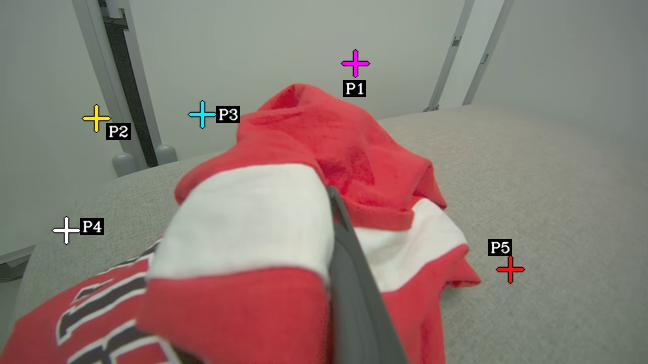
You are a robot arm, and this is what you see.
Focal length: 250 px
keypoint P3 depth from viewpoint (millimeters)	548
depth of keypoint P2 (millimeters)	438
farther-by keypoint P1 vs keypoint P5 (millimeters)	517
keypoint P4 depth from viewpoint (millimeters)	217
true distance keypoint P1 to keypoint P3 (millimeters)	444
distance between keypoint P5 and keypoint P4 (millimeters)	392
